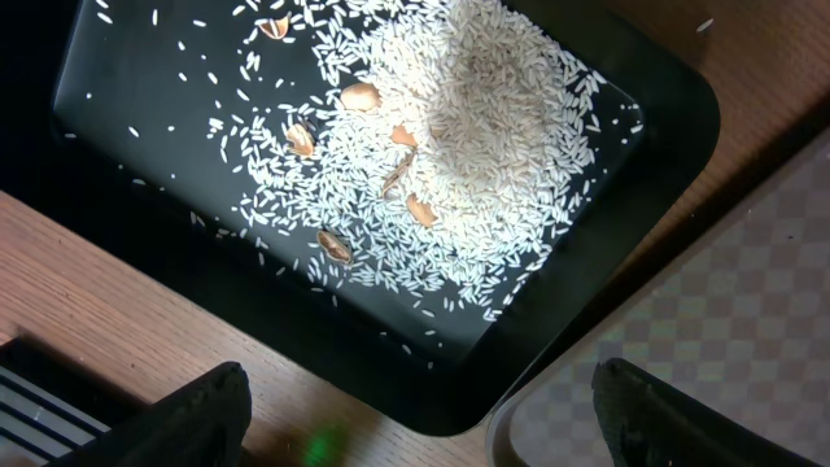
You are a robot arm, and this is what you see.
<question>In the approach direction, what's the distance between the fingertips and the black tray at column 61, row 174? Roughly is fine.</question>
<answer>~0.12 m</answer>
<question>Tell me whether the black tray is left or right of the end effector.</question>
<answer>left</answer>
